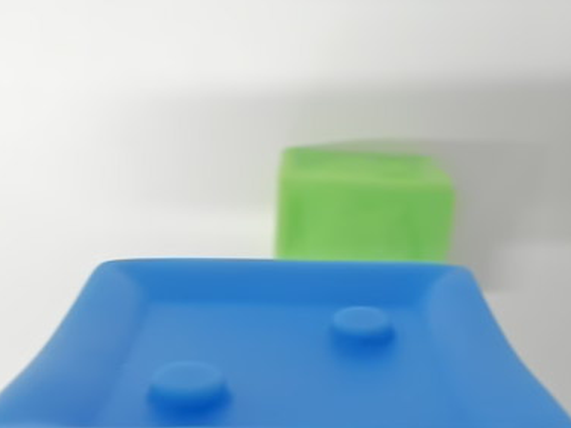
Q: Which is closer to the camera if you compare the surface at [410, 138] and the surface at [343, 255]?
A: the surface at [343, 255]
B: the surface at [410, 138]
A: A
Q: Is distance camera to the surface at [514, 307] smaller than 49cm?
A: Yes
B: No
A: A
Q: Estimate how far from the lens the surface at [504, 232] is.
A: 13.7cm
B: 28.2cm
C: 58.3cm
A: B
Q: distance from camera to the surface at [137, 34]?
A: 12.9cm
B: 27.0cm
A: B
Q: distance from camera to the surface at [524, 126]?
A: 16.6cm
B: 27.4cm
C: 45.3cm
D: 10.0cm
A: B
